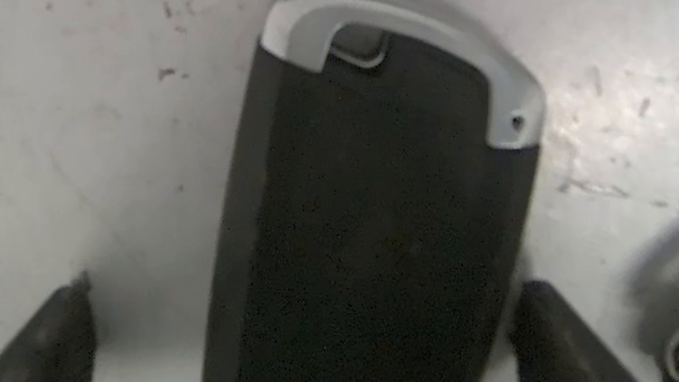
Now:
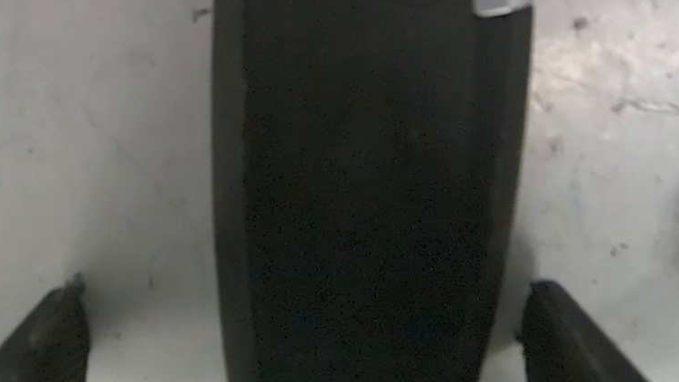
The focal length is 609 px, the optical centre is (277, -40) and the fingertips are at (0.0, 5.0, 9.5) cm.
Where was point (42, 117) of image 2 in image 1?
[10, 162]
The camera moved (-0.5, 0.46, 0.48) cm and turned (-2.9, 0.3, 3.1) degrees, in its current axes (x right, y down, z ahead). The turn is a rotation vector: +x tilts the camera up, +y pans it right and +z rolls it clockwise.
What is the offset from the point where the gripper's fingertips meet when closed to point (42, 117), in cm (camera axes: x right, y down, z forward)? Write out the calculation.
In image 1: (10, 162)
Lens distortion: small, but non-square pixels can throw off triangulation
Depth by eye ≈ 8.6 cm
Right of the camera = (x − centre x) × depth / focal length = (42 − 277) × 8.6 / 609 = -3.3 cm
Down from the camera = (y − centre y) × depth / focal length = (117 − (-40)) × 8.6 / 609 = 2.2 cm
Offset = (right, down, depth) − fingertips = (-3.3, 2.2, 8.6) − (0.0, 5.0, 9.5) = (-3.3, -2.8, -0.9) cm
Between the fingers? no
